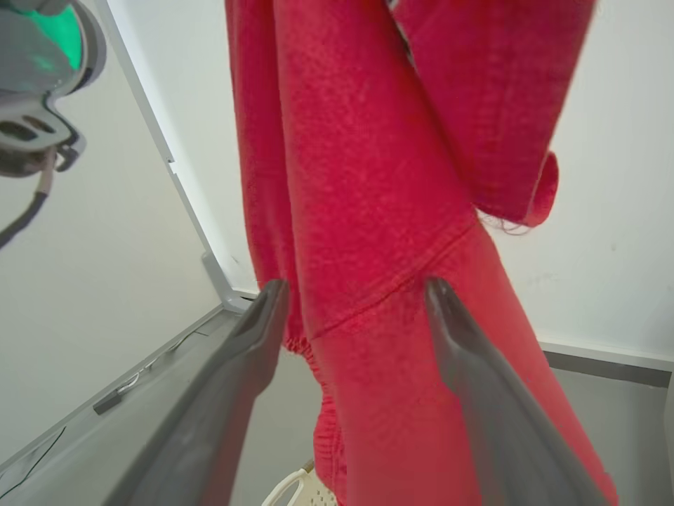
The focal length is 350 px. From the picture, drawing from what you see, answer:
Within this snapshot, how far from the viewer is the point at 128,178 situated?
856 millimetres

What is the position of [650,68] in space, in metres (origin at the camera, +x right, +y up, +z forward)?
(0.366, 0.218, 0.372)

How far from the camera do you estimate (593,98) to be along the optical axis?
417 millimetres

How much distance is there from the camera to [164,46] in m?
0.822

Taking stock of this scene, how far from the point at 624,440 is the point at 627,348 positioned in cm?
14.8

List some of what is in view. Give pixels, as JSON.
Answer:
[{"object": "garment", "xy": [355, 175]}]

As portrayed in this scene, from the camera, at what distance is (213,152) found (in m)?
0.888

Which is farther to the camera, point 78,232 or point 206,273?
point 206,273

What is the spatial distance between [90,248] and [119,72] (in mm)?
399

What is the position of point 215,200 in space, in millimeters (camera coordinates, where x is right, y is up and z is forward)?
(-325, 139, 974)

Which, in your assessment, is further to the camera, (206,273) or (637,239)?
(206,273)

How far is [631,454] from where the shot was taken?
449 millimetres

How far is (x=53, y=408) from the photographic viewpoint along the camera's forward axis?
30.50 inches

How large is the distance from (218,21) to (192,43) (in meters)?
0.111

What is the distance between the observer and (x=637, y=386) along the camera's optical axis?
543mm

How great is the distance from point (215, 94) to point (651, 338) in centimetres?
96.0

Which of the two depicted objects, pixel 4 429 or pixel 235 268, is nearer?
pixel 4 429

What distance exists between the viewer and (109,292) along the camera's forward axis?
846 mm
